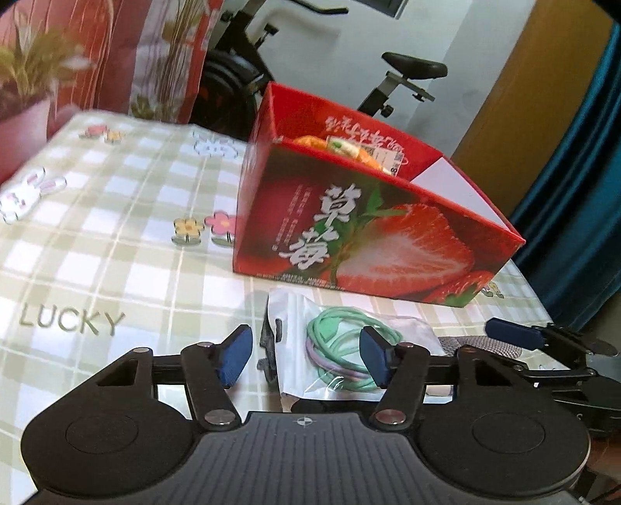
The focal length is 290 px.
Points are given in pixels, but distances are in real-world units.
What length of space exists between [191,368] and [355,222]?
176 millimetres

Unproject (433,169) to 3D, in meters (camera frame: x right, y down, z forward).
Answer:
(0.212, -0.153, 0.431)

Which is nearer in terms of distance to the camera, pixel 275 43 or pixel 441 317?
pixel 441 317

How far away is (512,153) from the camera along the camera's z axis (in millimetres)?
681

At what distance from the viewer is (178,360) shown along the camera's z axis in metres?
0.089

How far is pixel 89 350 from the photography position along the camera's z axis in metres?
0.152

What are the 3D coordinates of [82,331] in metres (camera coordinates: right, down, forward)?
(-0.159, 0.049, 0.158)

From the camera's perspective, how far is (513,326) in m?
0.198

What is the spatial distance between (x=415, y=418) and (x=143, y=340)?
0.185 meters

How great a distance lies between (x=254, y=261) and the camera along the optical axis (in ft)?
0.805

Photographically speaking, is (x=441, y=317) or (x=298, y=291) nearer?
(x=298, y=291)

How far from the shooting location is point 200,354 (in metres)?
0.091

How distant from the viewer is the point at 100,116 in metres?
0.364

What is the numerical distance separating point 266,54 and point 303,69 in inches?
7.16

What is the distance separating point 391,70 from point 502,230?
3.866 feet

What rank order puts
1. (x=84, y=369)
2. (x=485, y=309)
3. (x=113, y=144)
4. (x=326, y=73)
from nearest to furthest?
(x=84, y=369) < (x=113, y=144) < (x=485, y=309) < (x=326, y=73)

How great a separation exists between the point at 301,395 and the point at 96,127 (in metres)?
0.480

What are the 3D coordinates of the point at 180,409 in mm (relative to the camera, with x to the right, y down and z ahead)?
(-78, 91, 152)

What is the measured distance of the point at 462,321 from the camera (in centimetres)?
32.9

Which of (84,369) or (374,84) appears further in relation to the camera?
(374,84)

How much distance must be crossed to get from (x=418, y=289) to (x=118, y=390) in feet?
0.971

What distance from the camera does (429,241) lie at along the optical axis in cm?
24.9

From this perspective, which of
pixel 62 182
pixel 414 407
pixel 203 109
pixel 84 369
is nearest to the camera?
pixel 414 407
